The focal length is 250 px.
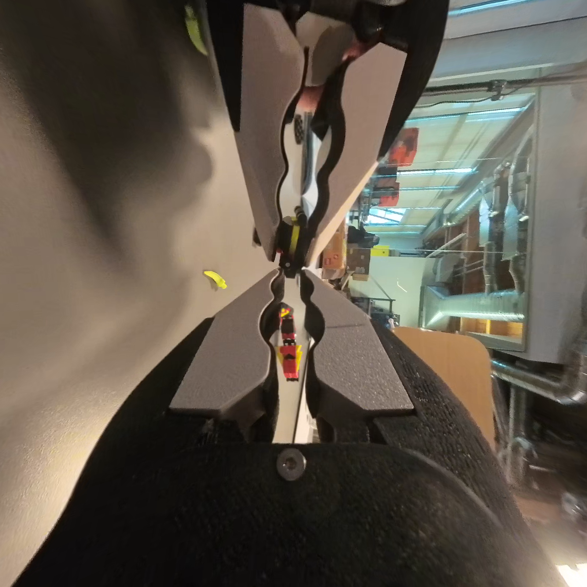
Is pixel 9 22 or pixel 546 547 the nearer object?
pixel 9 22

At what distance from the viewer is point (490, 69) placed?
2.445 metres

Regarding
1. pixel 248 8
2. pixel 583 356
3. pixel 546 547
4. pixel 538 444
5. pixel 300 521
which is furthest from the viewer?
pixel 538 444

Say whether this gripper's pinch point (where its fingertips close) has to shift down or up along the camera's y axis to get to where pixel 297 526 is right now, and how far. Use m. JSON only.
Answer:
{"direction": "down", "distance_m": 0.054}

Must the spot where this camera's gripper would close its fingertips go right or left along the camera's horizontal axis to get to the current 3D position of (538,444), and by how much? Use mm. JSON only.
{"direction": "right", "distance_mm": 2433}

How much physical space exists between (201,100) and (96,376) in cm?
14.7

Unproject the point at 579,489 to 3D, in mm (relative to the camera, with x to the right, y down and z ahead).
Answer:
(2719, 1859, 2341)

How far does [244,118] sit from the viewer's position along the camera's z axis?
104 millimetres

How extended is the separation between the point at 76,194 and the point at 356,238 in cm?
427.2

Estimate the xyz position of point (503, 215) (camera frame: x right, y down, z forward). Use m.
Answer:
(3.096, -1.140, 3.622)

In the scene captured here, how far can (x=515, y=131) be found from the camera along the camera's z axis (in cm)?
355.4

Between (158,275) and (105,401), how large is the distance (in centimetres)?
5.6

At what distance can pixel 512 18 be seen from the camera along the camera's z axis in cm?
234.5

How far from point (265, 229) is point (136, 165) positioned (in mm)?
60

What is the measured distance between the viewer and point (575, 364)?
82.71 inches

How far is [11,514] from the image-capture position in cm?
7.3

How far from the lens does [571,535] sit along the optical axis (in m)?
0.557

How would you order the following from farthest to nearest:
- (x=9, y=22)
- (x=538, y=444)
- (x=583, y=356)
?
(x=538, y=444) → (x=583, y=356) → (x=9, y=22)

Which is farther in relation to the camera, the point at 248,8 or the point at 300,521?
the point at 248,8

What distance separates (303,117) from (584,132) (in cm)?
362.3

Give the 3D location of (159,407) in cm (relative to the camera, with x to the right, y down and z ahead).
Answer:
(-3.5, 3.0, 6.5)

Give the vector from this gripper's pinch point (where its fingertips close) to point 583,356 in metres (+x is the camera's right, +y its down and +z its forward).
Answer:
(2.424, 0.537, 1.908)

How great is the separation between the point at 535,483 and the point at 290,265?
410.7 cm

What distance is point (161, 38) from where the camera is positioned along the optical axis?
0.108 m

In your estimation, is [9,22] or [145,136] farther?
[145,136]

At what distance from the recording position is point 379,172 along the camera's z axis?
4.279 m

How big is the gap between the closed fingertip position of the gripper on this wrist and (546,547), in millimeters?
963
